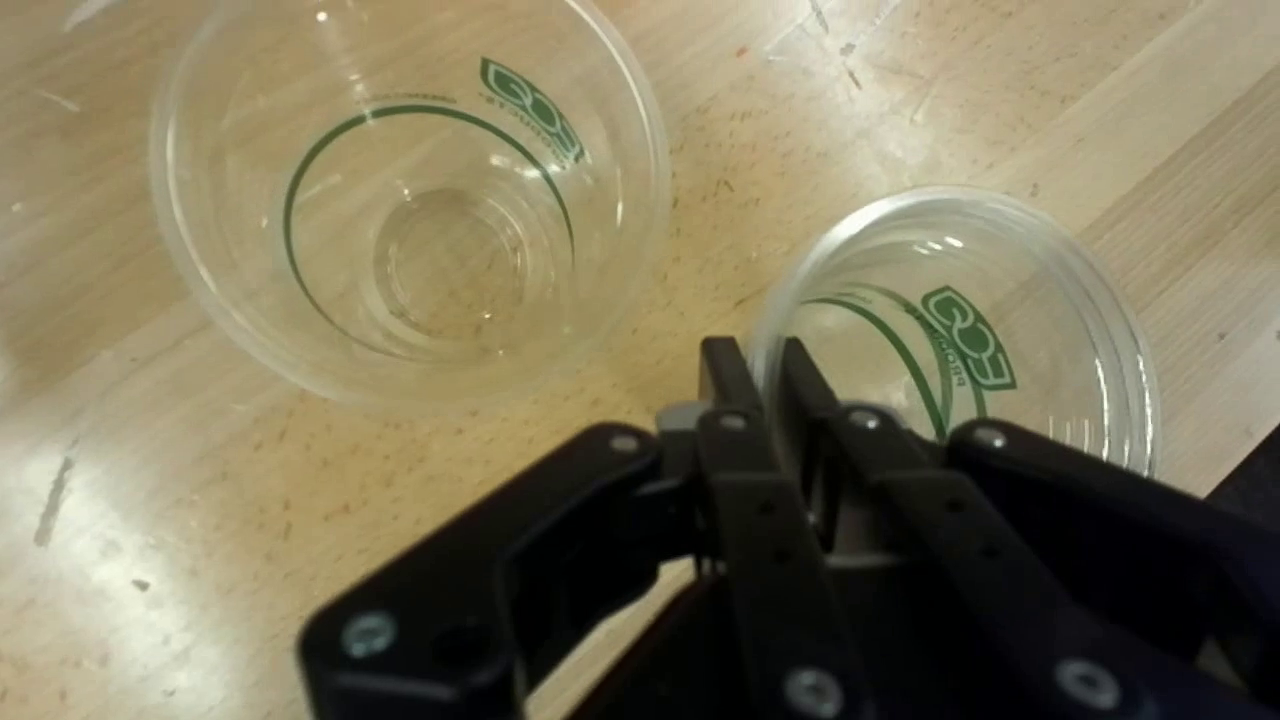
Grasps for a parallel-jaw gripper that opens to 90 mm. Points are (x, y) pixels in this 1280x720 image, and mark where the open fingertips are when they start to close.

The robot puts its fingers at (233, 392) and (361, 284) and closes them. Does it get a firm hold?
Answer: Yes

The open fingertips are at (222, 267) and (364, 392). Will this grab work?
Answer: No

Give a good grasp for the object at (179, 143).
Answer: [[250, 394], [356, 283]]

